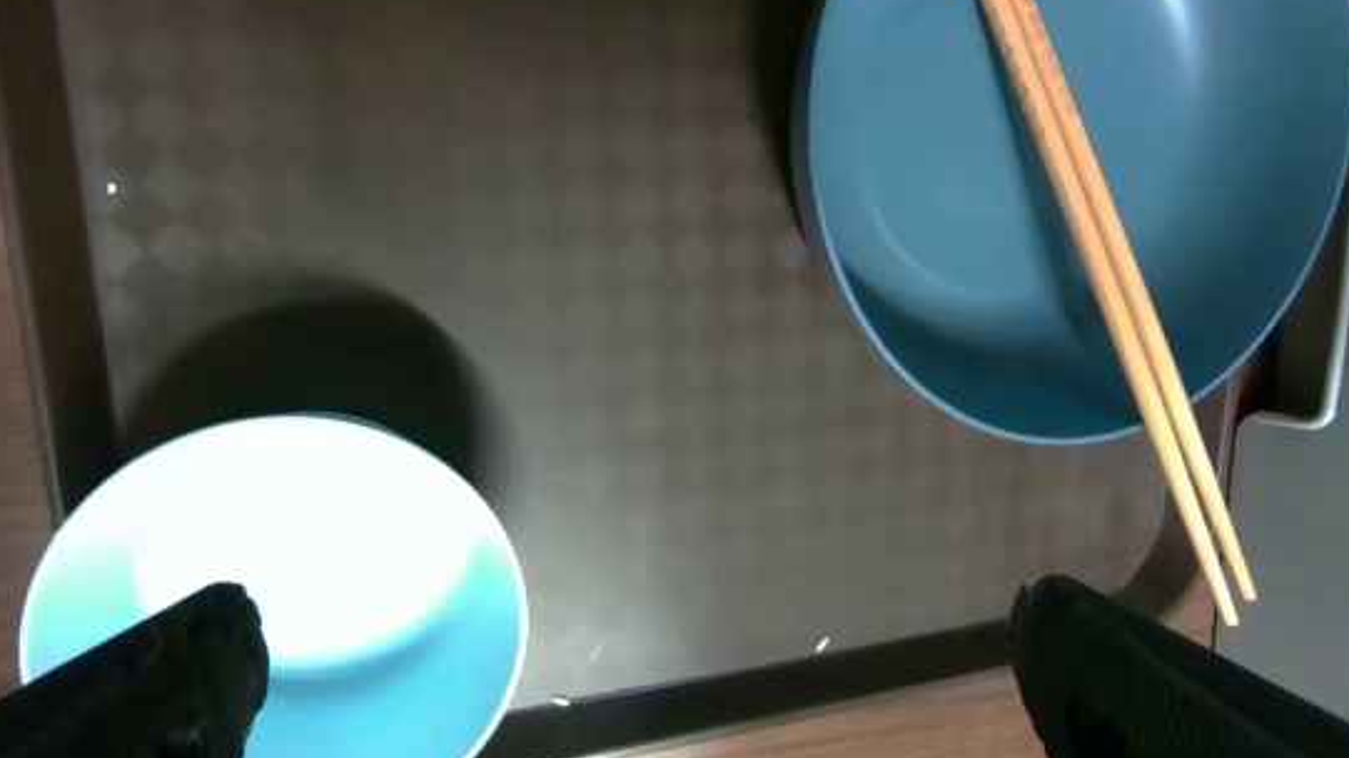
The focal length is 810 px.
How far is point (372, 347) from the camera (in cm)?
24.2
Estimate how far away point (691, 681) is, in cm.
29.0
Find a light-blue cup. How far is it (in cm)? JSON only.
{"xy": [295, 507], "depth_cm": 24.0}
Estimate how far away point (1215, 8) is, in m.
0.280
